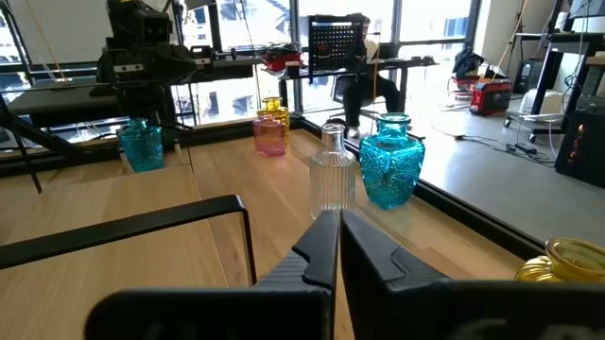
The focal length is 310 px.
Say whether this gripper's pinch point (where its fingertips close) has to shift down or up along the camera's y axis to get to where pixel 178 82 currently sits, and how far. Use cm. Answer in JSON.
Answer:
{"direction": "up", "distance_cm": 16.4}

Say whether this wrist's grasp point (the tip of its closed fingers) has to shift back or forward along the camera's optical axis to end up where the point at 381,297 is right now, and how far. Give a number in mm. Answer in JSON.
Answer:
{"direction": "back", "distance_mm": 49}

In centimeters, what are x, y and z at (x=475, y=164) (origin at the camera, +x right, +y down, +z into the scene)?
(142.9, -5.1, 263.1)

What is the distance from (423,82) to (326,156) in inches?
186.95

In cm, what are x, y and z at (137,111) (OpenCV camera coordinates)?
(-34.6, -12.0, 62.4)

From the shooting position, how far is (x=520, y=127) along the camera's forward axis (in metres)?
3.495

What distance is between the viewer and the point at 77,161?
0.626m

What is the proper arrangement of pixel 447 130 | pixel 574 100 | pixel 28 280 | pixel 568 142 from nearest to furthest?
1. pixel 28 280
2. pixel 568 142
3. pixel 574 100
4. pixel 447 130

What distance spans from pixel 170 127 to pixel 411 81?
434.0 centimetres

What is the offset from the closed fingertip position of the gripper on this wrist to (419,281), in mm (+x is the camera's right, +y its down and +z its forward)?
(11, 3, -51)

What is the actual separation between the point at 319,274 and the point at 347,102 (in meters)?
3.428

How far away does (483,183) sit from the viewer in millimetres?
2312

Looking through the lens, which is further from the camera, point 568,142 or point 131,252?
point 568,142

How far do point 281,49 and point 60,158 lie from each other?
2.365 m

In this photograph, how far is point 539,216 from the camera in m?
1.879

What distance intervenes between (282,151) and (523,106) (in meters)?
4.192

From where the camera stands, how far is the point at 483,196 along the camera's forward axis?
213.2cm

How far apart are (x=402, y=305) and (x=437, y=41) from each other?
546.9 centimetres

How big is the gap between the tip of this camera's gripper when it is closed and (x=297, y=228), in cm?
29.8

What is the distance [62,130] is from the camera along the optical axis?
0.961 metres

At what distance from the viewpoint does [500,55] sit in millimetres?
4876

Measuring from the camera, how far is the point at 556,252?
0.196 meters

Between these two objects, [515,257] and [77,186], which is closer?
[515,257]

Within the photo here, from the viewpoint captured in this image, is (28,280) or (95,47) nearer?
(28,280)

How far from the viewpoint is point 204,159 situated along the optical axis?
0.637m

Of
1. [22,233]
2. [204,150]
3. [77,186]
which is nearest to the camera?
[22,233]

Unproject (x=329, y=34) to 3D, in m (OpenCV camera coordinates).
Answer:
(0.168, -1.069, 2.414)
